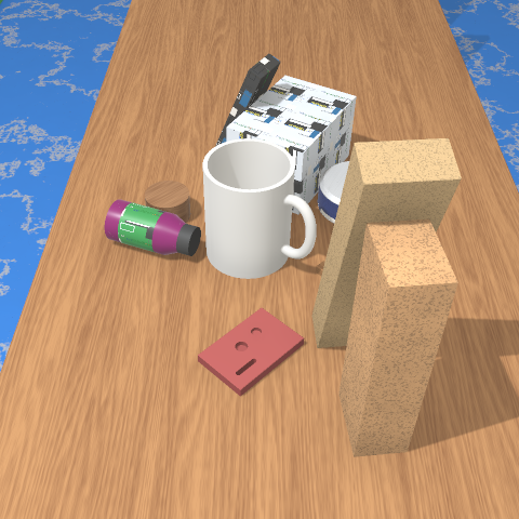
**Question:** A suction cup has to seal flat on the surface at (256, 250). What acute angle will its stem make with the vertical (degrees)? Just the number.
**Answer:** 90

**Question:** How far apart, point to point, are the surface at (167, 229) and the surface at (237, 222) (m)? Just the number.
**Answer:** 0.081

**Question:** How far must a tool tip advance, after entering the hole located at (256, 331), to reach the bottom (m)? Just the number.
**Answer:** 0.004

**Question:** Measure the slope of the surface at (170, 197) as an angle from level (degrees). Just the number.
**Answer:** 0

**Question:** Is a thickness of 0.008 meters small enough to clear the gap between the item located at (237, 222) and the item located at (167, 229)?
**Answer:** no

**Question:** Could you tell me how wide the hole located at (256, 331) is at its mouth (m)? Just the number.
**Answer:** 0.010

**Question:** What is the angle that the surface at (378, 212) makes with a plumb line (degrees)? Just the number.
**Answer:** 15

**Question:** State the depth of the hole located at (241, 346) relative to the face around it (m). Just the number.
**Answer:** 0.005

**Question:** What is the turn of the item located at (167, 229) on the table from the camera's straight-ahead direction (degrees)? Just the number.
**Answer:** 70

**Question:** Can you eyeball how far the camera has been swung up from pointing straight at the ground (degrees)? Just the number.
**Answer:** 47

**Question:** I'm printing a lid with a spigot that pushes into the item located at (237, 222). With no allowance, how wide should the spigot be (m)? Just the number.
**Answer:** 0.076

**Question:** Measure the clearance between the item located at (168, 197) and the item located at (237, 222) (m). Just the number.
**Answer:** 0.036

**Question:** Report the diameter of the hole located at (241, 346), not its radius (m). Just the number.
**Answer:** 0.011

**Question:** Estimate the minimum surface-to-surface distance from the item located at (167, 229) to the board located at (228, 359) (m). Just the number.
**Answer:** 0.095

